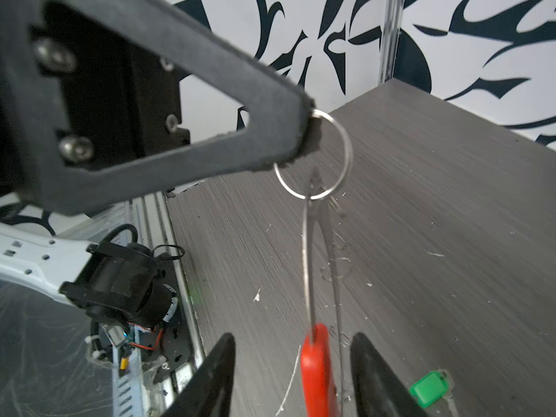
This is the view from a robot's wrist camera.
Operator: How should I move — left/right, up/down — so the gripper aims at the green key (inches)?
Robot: 6.4 inches to the right and 8.4 inches down to line up with the green key.
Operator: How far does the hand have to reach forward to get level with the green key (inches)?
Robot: 3.7 inches along the approach axis.
